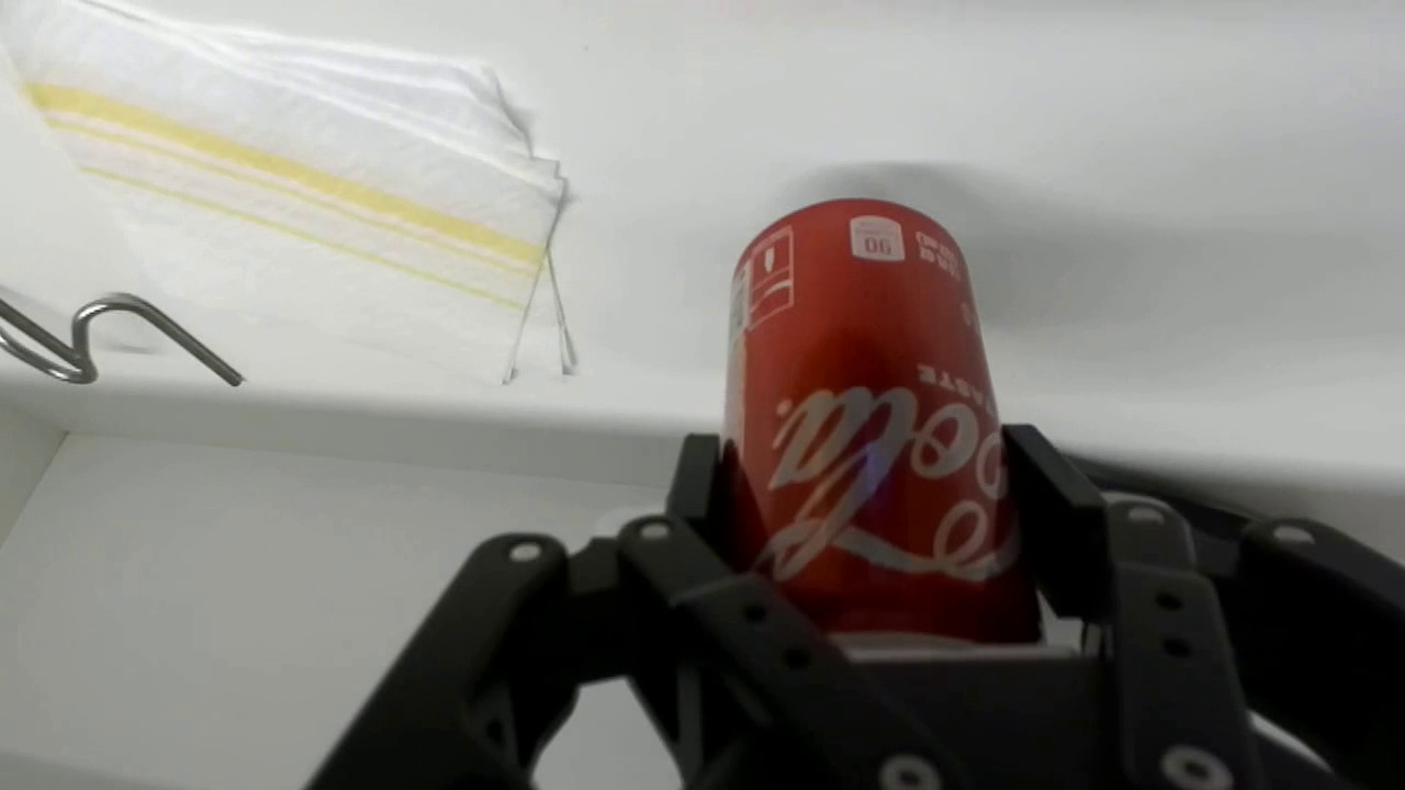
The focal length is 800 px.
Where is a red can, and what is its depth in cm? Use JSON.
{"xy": [865, 453], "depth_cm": 13.6}
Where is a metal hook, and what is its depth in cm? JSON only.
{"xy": [128, 305], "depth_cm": 33.9}
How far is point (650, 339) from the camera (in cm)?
30.1
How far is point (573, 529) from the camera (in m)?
0.444
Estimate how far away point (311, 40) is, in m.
0.198
